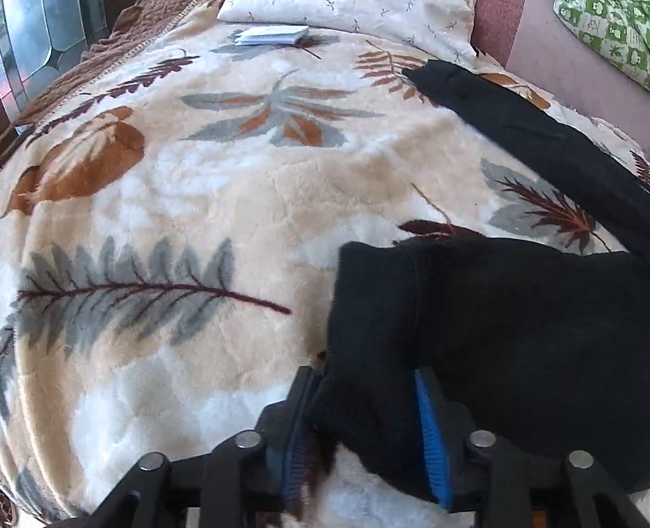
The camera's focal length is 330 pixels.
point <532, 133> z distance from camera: 11.0 in
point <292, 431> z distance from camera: 3.1 in
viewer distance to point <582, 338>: 5.3 in
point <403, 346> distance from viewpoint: 4.9 in
